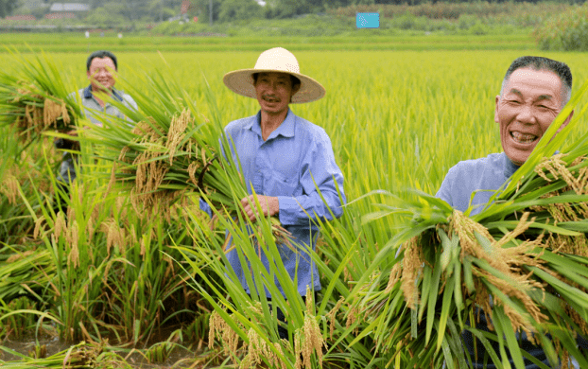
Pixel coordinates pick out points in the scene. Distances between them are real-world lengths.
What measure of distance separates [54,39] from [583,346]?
3391 cm

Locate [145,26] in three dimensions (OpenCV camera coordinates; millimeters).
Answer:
(-11819, -12636, 50569)

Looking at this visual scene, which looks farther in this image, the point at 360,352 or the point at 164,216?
the point at 164,216

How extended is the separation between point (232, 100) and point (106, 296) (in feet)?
7.95

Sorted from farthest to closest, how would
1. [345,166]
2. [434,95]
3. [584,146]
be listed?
[434,95], [345,166], [584,146]

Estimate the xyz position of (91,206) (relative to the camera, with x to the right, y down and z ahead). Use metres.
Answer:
(-0.92, 0.10, 2.93)

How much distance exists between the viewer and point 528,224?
3.02ft

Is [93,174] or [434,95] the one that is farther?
[434,95]

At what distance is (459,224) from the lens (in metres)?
0.92

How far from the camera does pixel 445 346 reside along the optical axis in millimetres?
1009

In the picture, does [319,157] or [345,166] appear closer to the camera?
[319,157]

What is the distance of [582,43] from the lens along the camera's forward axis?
17.2 meters

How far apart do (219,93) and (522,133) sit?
4.89m

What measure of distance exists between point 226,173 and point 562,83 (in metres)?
1.11

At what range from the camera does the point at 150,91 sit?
86.0 inches

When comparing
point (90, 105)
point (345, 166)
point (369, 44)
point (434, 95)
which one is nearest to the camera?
point (345, 166)

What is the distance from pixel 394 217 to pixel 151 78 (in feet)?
3.34

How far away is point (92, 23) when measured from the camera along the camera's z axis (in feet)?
182

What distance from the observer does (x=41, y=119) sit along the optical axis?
3.51 m

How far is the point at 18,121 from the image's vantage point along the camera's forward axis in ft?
11.7

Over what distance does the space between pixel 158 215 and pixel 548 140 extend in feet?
5.90

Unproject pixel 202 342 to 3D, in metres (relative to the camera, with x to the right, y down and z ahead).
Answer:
(-0.42, 0.73, 2.94)

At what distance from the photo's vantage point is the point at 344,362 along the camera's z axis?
232 centimetres
